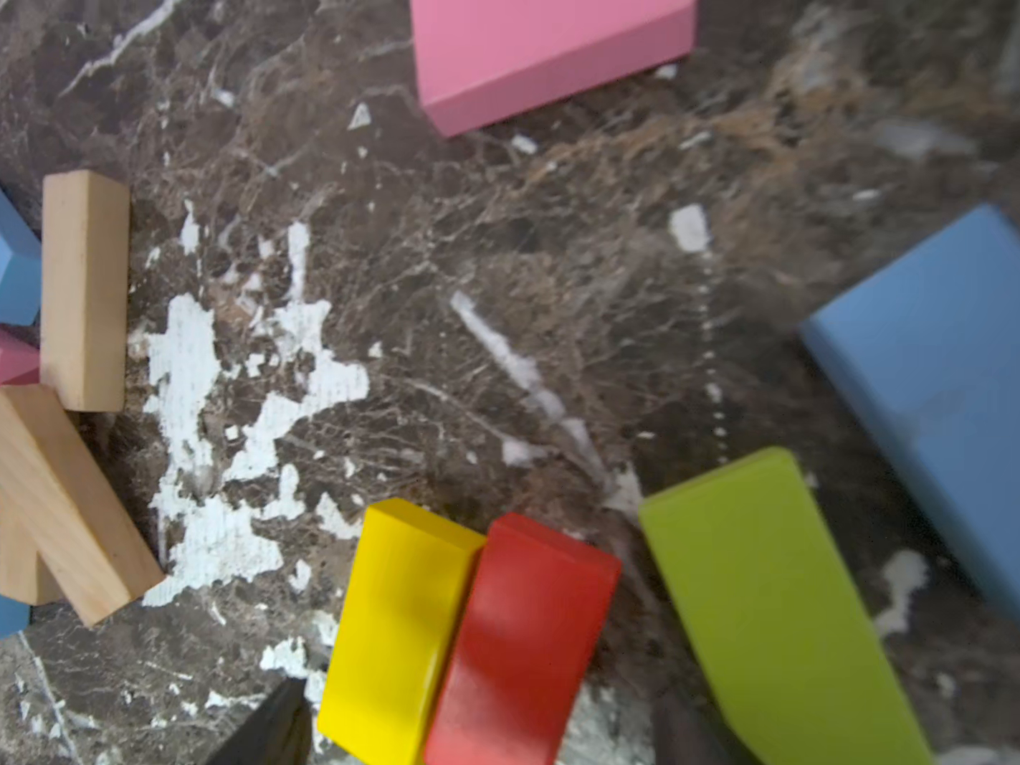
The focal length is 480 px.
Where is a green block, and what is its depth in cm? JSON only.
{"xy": [767, 601], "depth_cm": 9.1}
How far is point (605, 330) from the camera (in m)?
0.114
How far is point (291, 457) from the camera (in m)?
0.149
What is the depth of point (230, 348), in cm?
15.6
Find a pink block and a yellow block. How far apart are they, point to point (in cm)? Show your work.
Pink block: pixel (504, 55), depth ≈ 10.7 cm
Yellow block: pixel (418, 553), depth ≈ 11.7 cm
Difference in the image plane ≈ 10.7 cm
Depth difference = 11.7 - 10.7 = 1.0 cm
Total distance = sqrt(difference in the image plane^2 + depth difference^2) = sqrt(10.7^2 + 1.0^2) = 10.7 cm
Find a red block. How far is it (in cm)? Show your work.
Pixel: (533, 619)
Edge pixels: (454, 649), (577, 690)
Span in pixels = sqrt((577 - 454)^2 + (690 - 649)^2) = 130 px
Physical span ≈ 2.9 cm
Depth = focal length * physical span / span in pixels = 480 * 2.9 / 130 = 10.7 cm
